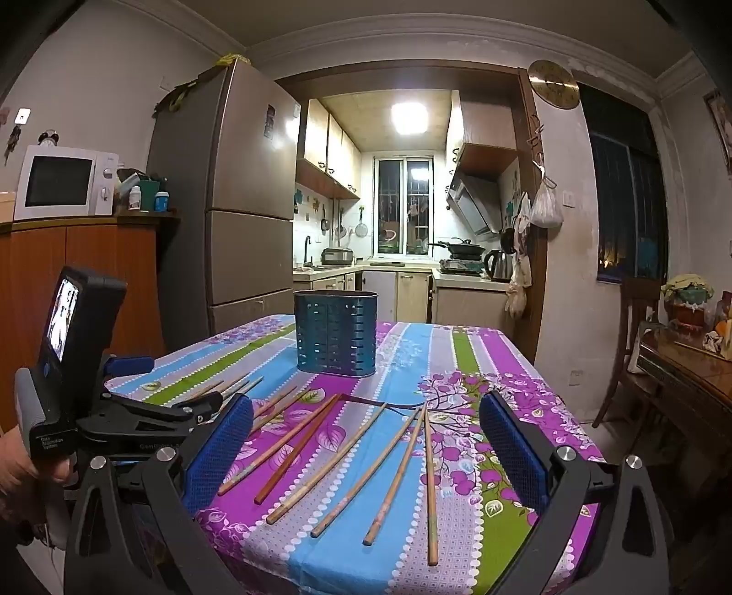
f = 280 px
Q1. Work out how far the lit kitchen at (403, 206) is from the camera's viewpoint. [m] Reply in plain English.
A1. Around 3.49m.

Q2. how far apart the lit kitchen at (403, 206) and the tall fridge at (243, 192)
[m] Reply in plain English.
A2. 2.85m or so.

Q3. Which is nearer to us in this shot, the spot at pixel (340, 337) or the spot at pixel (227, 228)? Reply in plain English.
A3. Pretty sure it's the spot at pixel (340, 337).

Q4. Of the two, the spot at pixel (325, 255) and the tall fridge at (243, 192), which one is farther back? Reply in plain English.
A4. The spot at pixel (325, 255) is further away.

